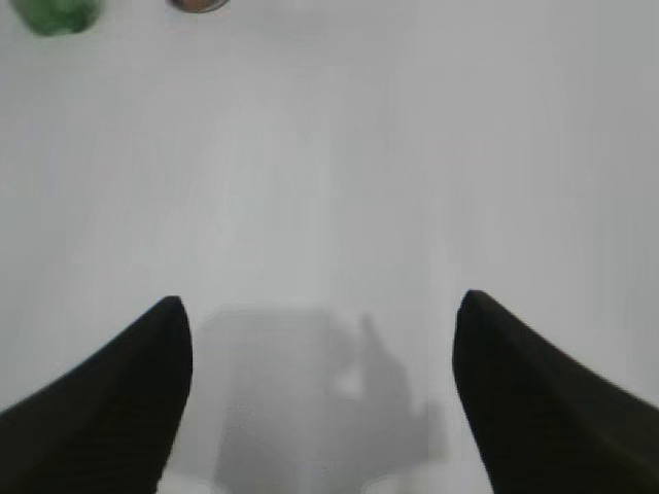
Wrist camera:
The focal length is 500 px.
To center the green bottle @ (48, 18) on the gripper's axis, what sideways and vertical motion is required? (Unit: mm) left 210, up 58
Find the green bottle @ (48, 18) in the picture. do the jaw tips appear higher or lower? lower
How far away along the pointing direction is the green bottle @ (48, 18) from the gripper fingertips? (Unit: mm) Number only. 335
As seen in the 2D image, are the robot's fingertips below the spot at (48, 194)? yes
